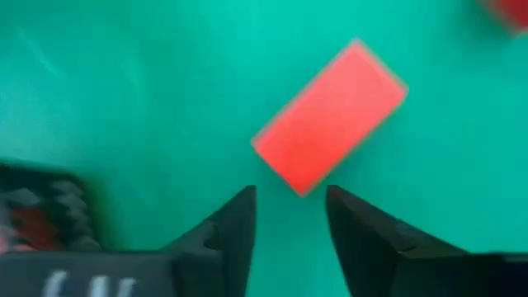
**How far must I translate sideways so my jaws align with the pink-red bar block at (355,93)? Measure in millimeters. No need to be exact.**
Right 22 mm

